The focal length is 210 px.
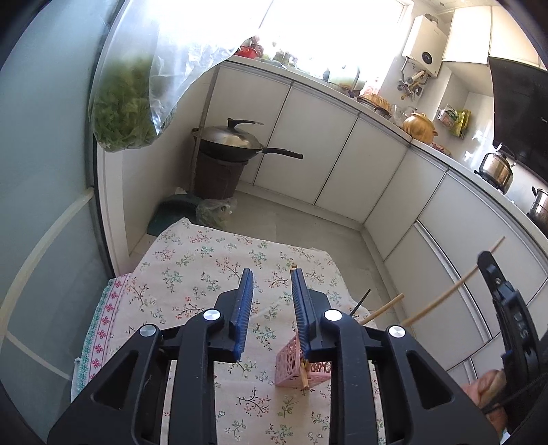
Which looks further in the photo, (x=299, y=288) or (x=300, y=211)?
(x=300, y=211)

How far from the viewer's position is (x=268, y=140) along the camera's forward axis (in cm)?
108.5

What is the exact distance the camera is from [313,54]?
1.22m

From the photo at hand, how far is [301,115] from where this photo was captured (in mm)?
1002

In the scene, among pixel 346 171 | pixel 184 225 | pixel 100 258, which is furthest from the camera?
pixel 346 171

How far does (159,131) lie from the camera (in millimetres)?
155

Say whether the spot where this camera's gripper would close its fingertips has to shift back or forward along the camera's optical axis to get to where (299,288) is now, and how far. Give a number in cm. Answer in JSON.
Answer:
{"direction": "back", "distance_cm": 3.0}

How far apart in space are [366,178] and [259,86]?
2.715 feet

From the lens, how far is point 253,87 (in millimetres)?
911

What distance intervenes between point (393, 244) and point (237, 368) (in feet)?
3.50

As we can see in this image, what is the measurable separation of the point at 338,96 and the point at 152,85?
1073mm

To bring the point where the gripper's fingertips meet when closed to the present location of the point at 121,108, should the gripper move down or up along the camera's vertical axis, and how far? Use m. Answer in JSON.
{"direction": "up", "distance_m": 0.138}

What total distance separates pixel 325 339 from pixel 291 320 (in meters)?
0.37

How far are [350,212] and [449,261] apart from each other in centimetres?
77.6

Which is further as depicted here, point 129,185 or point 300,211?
point 300,211

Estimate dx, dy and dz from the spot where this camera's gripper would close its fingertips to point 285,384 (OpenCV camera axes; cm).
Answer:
(1.9, 23.0, 14.5)

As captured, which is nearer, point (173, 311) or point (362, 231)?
point (173, 311)

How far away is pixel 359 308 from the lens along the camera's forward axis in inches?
19.76

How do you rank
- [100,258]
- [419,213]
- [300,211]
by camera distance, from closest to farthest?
[100,258], [419,213], [300,211]

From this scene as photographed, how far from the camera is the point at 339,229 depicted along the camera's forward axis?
4.556 feet

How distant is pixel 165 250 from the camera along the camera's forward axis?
43.6 centimetres

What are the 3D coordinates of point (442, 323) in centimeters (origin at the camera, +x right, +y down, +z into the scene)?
(68.1, 40.5, 57.7)

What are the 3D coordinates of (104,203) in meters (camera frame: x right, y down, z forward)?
(-0.287, -0.034, 0.271)

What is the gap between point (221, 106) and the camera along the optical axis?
96.1cm

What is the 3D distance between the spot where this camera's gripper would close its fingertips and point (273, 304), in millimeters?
321

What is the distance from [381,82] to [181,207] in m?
1.73

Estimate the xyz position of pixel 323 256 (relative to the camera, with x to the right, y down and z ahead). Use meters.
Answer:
(0.149, 0.097, 0.616)
